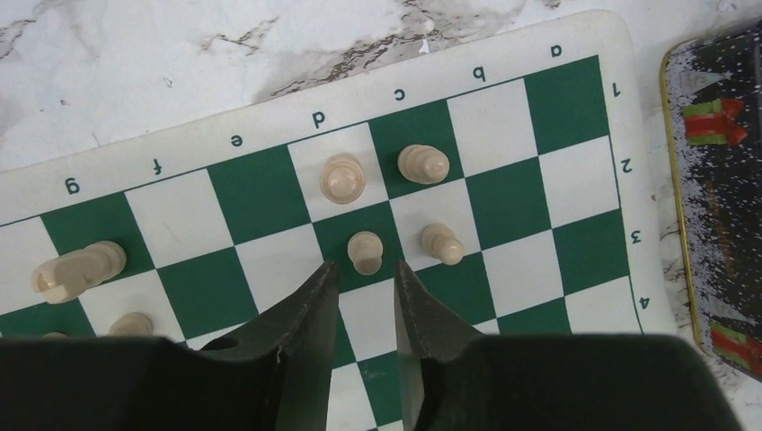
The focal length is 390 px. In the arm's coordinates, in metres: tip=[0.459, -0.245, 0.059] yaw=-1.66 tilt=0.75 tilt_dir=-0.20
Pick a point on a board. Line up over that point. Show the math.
Board: at (199, 192)
Spot straight below the gripper: (362, 257)
Offset right in the picture ≈ -0.071 m
Offset up in the picture ≈ 0.028 m
Picture right, in the arm's axes = (cos(yaw), sin(yaw)) = (cos(-1.66), sin(-1.66)) = (-0.089, -0.996)
Picture up, in the arm's axes = (-sin(yaw), cos(yaw)) = (0.996, -0.089)
Move = offset right * picture right + offset up * picture up = -0.071 * (-0.089, -0.996) + 0.028 * (0.996, -0.089) = (0.034, 0.068) m
Target = tip + move = (0.459, -0.245) + (0.034, 0.068) = (0.493, -0.177) m
Distance to move = sqrt(0.034^2 + 0.068^2) = 0.076 m
Already lined up (within 0.02 m)? 0.076 >= 0.02, so no
